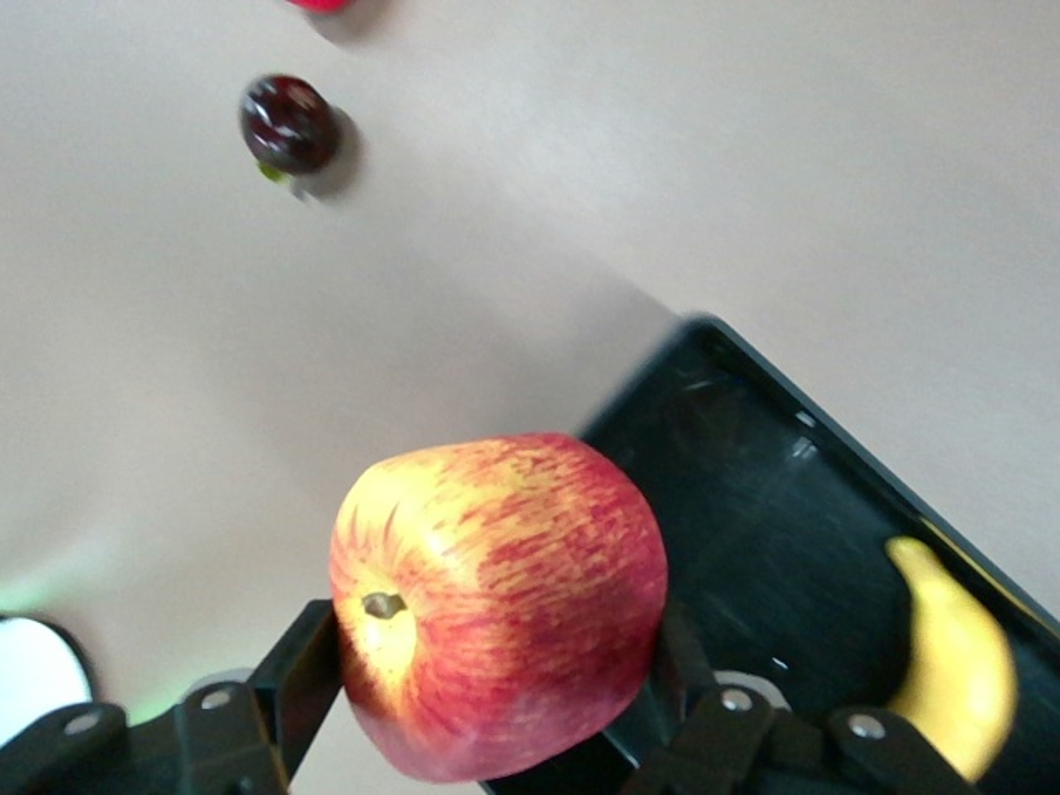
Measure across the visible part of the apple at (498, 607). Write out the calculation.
Real size ≈ 7.0 cm
Endpoints: (339, 631), (665, 583)
Apparent size = √((665 - 339)² + (631 - 583)²) = 330 px
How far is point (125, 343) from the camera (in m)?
0.519
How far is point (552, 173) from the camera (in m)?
0.386
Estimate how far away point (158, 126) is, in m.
0.492
